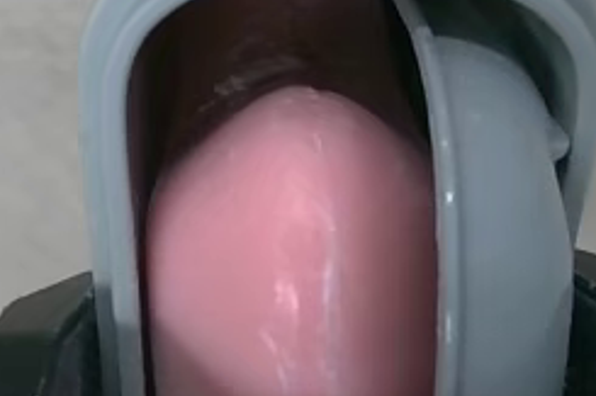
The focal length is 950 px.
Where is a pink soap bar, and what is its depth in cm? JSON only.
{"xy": [290, 222], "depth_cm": 6.8}
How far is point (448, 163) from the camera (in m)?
0.07
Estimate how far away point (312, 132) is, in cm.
7.0
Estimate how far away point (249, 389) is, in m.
0.07
